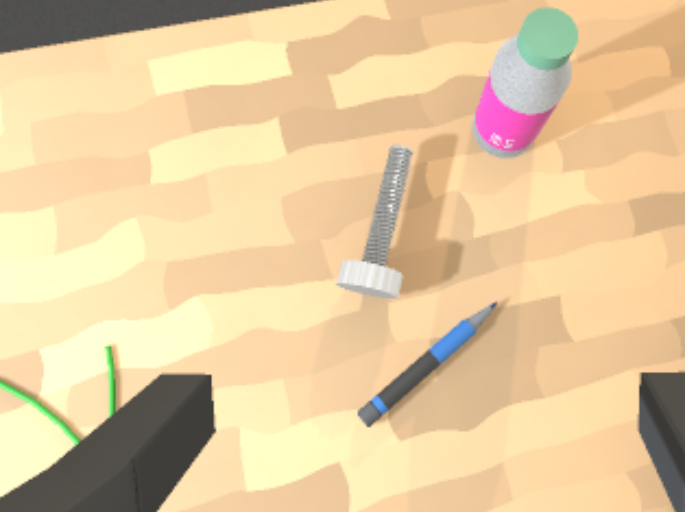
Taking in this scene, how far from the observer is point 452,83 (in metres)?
0.454

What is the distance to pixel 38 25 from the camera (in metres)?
1.502

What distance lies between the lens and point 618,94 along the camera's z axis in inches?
17.54

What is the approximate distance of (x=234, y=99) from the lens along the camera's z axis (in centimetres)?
46.1

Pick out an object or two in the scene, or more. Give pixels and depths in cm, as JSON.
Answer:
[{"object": "marker", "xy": [422, 367], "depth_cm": 40.9}, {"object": "bolt", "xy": [380, 234], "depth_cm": 41.1}, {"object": "bottle", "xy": [526, 83], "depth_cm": 34.0}]

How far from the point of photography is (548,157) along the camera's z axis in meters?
0.440

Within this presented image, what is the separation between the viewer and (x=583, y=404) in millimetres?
409

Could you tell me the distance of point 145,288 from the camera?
1.445 ft
